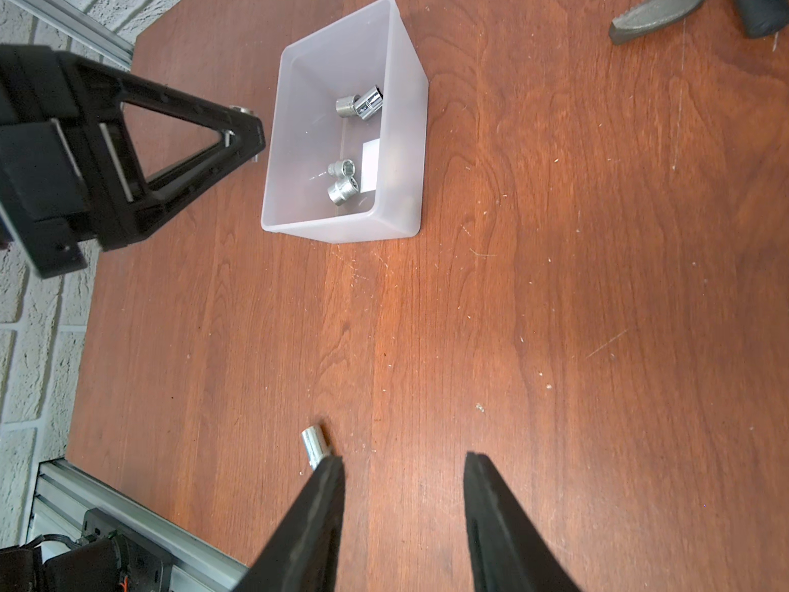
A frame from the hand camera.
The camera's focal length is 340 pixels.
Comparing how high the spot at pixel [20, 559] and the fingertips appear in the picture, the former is lower.
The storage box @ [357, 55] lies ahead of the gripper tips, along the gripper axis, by 26.3 cm.
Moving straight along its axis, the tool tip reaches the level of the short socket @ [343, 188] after 24.2 cm.
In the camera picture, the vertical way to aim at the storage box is up.
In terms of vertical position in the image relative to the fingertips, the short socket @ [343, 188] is further up.
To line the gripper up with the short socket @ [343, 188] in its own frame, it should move 5.9 cm left and 2.3 cm up.
